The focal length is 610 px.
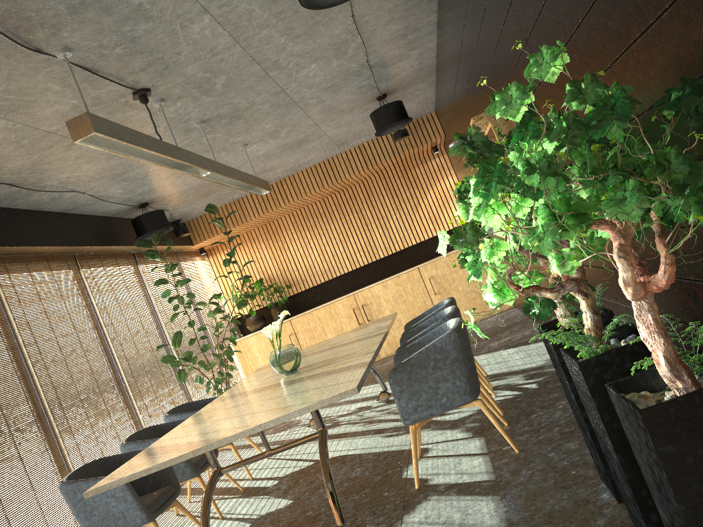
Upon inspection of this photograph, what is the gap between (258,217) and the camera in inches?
407

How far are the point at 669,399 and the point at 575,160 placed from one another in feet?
2.46

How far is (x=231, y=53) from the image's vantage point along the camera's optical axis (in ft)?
15.6

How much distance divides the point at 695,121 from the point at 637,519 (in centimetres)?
159

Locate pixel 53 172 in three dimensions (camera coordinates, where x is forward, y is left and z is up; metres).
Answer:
(5.70, 2.79, 0.85)

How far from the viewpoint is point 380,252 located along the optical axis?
1120 centimetres

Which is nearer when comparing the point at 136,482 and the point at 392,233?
the point at 136,482

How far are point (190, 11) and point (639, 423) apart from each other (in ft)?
11.7

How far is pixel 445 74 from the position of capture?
685cm

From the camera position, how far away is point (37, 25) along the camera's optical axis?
11.2 ft

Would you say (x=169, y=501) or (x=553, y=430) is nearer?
(x=553, y=430)

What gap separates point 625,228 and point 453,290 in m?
8.77

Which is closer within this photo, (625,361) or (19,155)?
(625,361)

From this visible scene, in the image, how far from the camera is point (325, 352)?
6067 millimetres

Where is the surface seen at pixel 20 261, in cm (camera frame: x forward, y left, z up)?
(638, 347, 3)

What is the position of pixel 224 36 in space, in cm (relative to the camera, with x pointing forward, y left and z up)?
(444, 93, 165)

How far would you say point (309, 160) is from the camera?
9.70 m

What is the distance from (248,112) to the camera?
20.6ft

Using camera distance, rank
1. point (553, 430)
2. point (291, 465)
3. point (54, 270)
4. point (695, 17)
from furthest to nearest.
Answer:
point (54, 270) > point (291, 465) > point (553, 430) > point (695, 17)

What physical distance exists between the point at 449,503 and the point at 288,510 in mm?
1606

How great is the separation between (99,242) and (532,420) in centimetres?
559

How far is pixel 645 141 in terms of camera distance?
5.47 feet

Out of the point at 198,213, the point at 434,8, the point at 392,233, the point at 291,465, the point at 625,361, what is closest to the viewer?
the point at 625,361
